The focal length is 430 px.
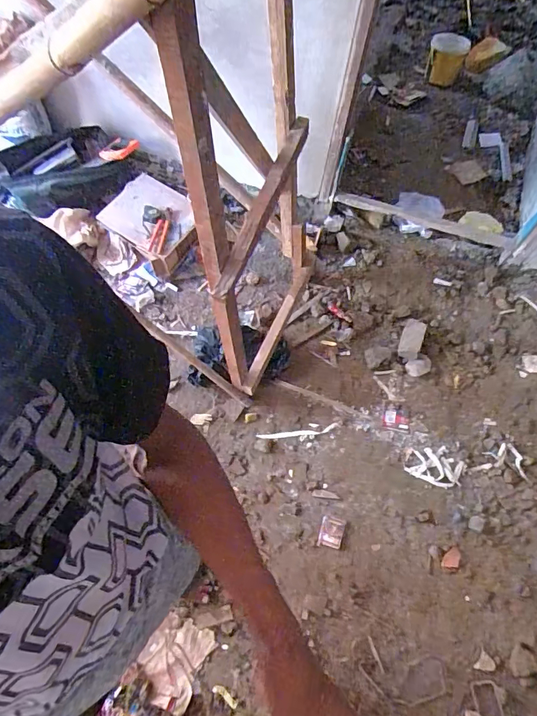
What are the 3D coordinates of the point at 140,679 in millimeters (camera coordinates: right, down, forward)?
(-347, 872, 1156)

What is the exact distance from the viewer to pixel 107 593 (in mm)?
380

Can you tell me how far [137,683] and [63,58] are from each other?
1.41 meters

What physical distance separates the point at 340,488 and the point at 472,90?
2.02 m

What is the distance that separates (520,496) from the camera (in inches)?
54.69

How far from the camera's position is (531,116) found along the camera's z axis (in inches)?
75.51

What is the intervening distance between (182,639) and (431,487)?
35.14 inches

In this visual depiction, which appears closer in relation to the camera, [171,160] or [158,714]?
[158,714]

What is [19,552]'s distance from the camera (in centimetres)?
23.4

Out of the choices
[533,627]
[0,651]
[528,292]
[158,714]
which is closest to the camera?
[0,651]

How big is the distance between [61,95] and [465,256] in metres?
1.72

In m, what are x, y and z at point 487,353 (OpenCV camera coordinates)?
(0.823, -0.017, 1.603)

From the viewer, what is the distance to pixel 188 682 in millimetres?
1162

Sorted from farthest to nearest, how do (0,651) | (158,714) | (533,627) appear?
(533,627)
(158,714)
(0,651)

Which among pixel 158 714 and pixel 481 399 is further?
pixel 481 399

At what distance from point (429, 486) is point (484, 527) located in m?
0.20

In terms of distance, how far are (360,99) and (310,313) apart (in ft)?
3.78

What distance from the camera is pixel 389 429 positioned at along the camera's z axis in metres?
1.49

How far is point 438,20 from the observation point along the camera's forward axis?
2.21 meters

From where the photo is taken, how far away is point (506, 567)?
130.5 centimetres

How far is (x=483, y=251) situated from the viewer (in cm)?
172.5

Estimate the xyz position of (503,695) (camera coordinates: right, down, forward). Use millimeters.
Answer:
(638, 915, 1158)

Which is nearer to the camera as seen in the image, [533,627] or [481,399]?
[533,627]
